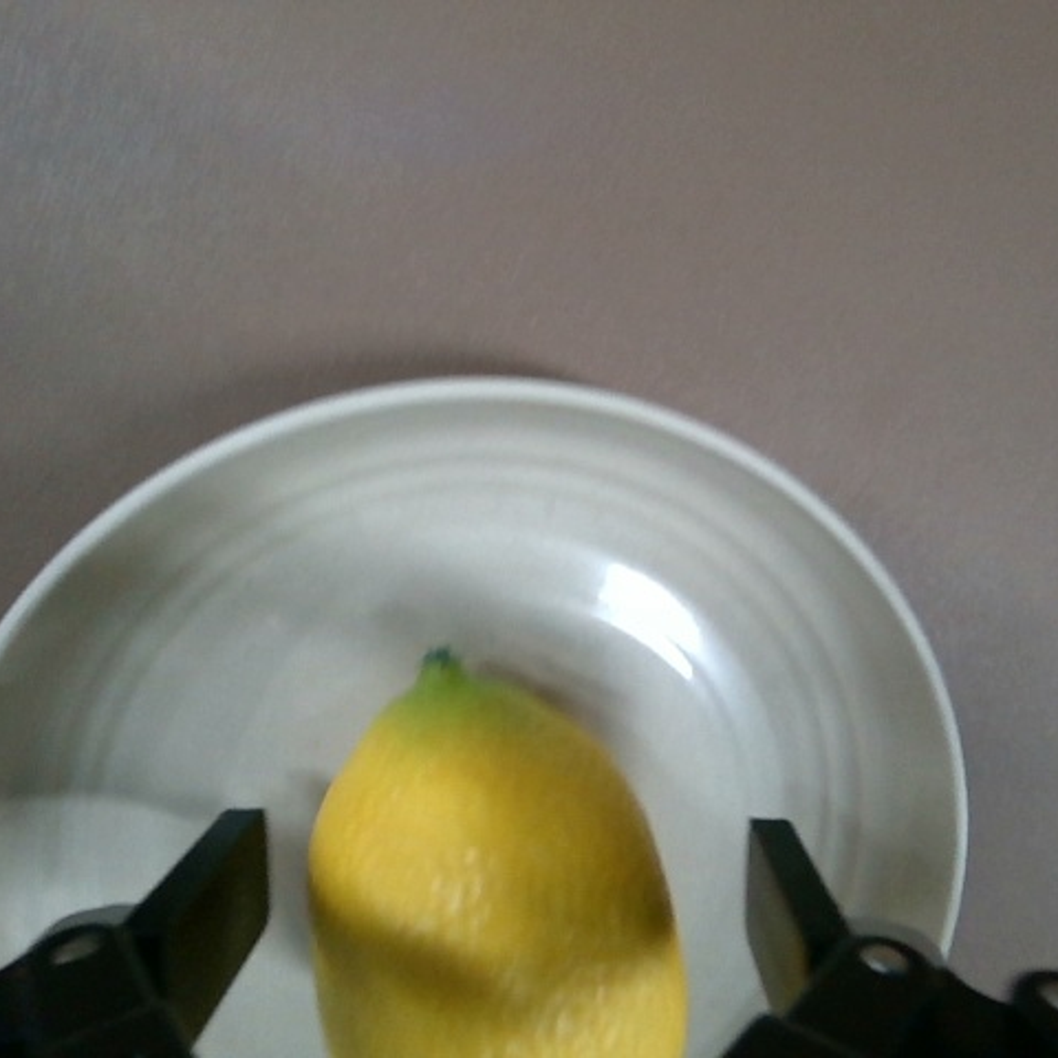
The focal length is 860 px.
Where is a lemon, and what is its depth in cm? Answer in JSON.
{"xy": [497, 880], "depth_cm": 12.0}
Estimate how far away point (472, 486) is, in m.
0.16
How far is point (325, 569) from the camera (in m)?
0.16
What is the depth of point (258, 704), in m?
0.16
